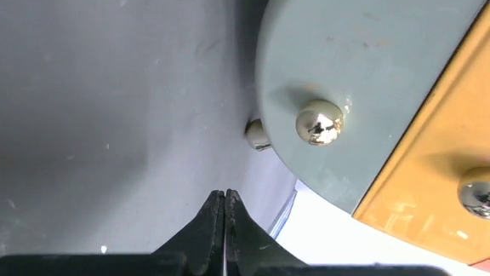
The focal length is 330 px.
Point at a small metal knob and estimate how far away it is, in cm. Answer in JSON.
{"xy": [318, 123], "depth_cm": 16.1}
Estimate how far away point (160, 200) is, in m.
0.17
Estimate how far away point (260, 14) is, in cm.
19.7
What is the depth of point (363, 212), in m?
0.23
